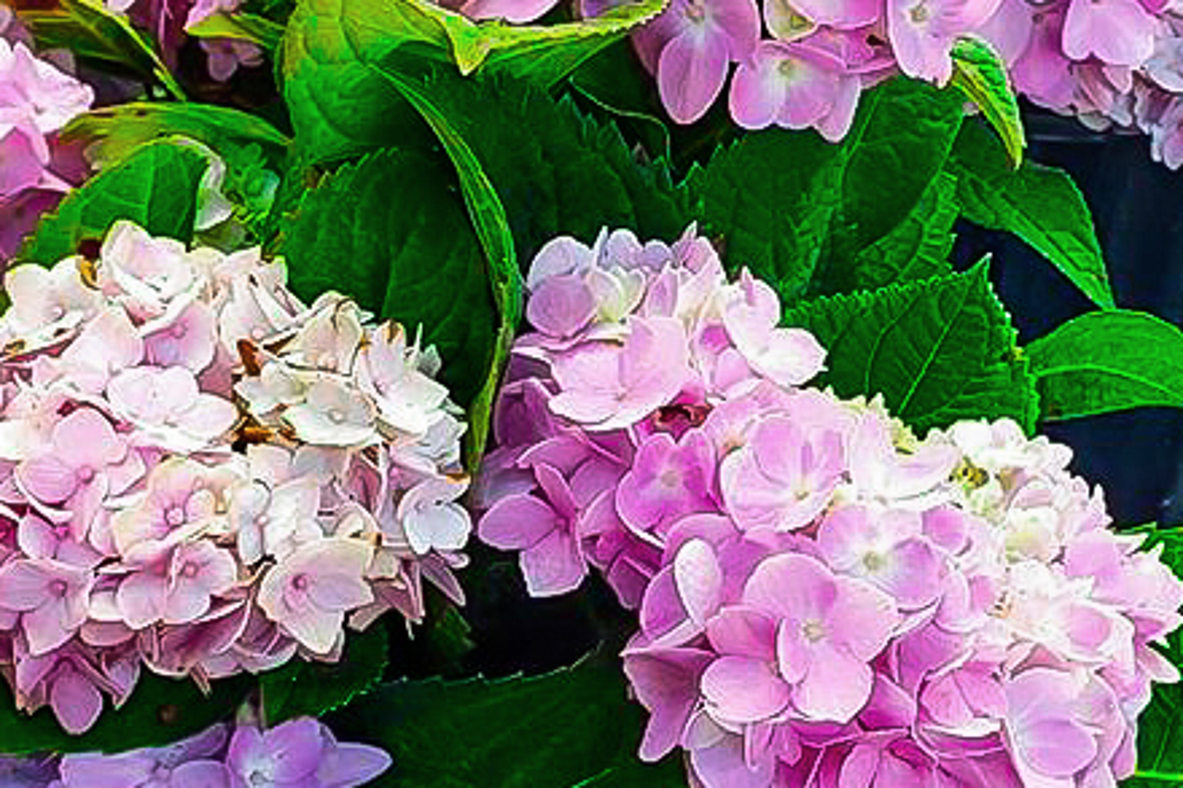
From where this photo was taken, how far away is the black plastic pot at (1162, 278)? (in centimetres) The depth is 116 centimeters.
